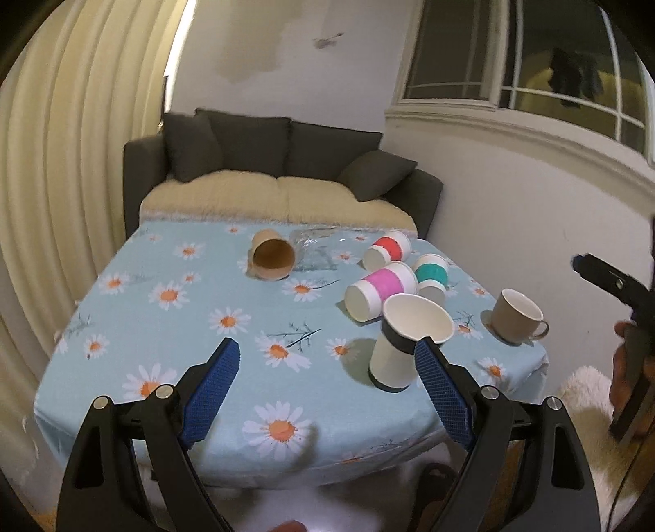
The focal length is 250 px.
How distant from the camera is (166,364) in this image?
21.1cm

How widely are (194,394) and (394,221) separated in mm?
1035

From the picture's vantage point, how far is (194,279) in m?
0.35

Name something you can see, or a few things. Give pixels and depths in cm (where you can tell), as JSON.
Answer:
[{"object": "counter", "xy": [163, 327], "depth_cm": 25.1}, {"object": "dark band", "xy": [403, 344]}, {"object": "beige mug", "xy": [516, 314], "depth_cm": 33.1}]

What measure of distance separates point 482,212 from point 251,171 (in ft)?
3.63

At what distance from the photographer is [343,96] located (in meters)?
1.28

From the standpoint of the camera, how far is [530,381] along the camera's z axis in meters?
0.36

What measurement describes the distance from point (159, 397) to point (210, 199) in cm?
88.7

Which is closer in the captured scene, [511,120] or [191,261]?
[191,261]

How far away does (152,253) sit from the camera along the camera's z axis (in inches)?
14.82

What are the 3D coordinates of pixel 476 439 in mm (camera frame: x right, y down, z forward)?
(44, 50, 54)

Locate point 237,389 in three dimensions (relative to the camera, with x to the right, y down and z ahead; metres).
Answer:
(-0.089, 0.112, 0.215)

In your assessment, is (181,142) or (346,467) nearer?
(346,467)

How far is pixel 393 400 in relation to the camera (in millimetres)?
240

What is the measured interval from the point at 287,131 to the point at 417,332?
1.33m

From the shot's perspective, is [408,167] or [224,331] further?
[408,167]

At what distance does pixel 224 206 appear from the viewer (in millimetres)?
813

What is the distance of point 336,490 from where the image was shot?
428mm
